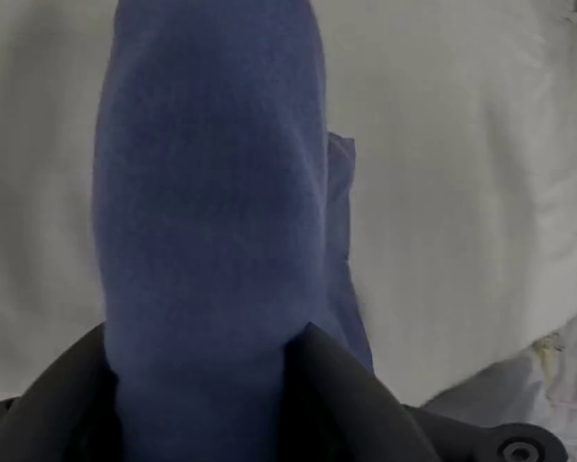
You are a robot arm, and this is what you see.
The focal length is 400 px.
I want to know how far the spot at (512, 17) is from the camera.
19.6 in
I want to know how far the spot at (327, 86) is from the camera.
10.3 in
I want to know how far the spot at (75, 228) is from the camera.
6.5 in
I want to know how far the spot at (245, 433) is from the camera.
3.2 in
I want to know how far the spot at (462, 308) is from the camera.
13.8 in
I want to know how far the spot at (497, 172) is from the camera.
16.1 in
